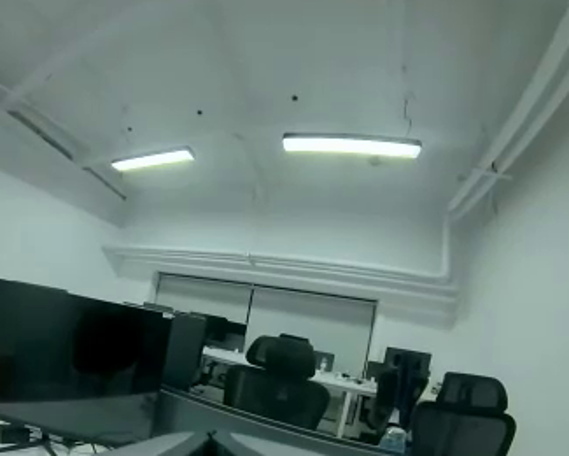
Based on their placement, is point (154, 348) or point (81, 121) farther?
point (81, 121)

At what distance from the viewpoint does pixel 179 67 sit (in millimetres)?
2492

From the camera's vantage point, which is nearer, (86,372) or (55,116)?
(86,372)

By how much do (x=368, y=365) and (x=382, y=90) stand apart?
307.6cm

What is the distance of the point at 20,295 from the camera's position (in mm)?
408

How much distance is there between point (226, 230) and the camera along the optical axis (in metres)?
3.87

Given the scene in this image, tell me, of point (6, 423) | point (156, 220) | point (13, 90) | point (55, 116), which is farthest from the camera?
point (156, 220)

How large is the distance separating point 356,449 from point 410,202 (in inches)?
136.12

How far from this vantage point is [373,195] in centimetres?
360.7

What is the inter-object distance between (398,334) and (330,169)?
229.8cm

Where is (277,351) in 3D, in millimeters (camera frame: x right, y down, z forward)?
(-16, 610, 1233)

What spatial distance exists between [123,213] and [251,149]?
2.87m

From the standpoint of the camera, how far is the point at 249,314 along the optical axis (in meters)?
3.84

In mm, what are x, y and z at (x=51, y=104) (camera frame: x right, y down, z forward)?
(-2880, -1879, 2672)

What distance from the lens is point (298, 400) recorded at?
109.1 cm

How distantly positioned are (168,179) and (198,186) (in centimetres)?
56.9

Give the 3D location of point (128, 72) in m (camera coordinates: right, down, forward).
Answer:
(-1.533, -1.775, 2.480)

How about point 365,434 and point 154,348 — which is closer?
point 154,348

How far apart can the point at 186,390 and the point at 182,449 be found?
721 mm

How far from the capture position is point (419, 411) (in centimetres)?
103.5

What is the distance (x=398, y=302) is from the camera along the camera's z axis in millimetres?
3431

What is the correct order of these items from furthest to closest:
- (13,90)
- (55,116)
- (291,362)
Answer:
1. (55,116)
2. (13,90)
3. (291,362)

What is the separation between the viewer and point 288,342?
1278 mm
